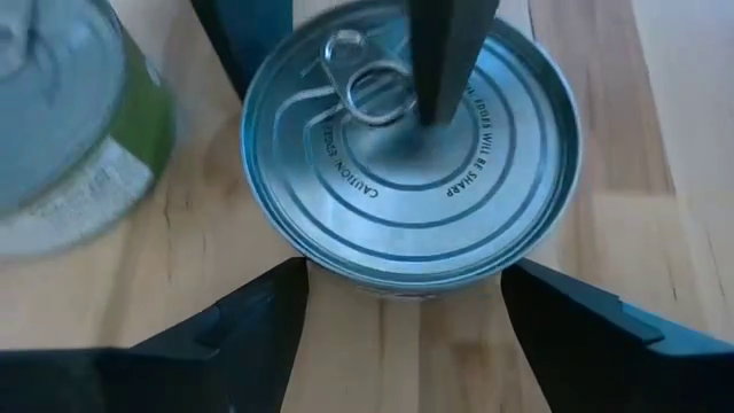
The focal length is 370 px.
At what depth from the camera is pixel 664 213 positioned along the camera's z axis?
0.123 metres

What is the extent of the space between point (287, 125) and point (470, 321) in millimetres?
77

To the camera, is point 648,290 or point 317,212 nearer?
point 317,212

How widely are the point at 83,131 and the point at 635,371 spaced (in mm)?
133

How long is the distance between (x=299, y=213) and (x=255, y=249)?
3.6 cm

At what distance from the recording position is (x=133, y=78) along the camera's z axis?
0.349 ft

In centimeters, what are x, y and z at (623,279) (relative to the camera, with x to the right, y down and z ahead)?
(7.8, 2.3, 11.6)

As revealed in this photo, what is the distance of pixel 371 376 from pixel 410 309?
0.073 ft

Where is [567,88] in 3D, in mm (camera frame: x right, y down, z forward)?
(49, -30, 94)

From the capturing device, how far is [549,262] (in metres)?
0.118

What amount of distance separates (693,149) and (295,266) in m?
0.143

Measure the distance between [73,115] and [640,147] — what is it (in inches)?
7.03

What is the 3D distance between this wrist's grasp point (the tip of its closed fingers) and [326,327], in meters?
0.030

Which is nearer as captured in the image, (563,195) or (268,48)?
(563,195)

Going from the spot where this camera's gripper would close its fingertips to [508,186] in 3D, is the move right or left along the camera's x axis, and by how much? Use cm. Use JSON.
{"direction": "right", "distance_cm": 2.2}

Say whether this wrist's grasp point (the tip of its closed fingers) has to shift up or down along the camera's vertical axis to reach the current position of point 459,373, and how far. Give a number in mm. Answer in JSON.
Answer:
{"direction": "down", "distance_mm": 29}

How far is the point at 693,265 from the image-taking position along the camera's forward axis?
118 mm

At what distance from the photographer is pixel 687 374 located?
0.050 m

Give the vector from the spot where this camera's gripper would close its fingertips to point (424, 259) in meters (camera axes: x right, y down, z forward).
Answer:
(0.001, -0.006, -0.023)

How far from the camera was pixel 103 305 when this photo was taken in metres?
0.111

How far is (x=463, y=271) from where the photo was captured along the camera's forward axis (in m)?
0.085

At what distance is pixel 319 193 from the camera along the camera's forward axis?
3.60 inches

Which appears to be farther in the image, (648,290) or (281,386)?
(648,290)

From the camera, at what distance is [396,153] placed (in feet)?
0.306

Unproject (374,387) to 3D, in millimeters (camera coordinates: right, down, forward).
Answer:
(0, 51, 105)
